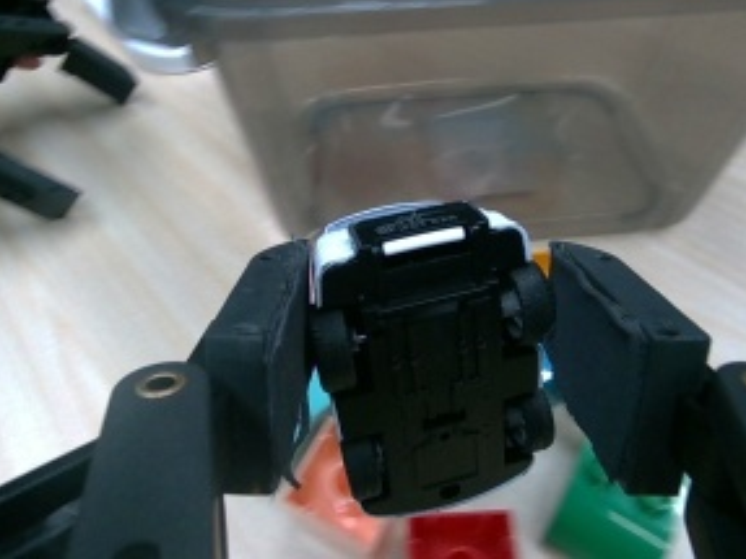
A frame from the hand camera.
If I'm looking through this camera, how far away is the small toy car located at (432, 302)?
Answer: 9.1 cm
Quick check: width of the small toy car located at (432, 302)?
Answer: 3.8 cm
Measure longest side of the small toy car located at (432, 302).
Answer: 5.5 cm
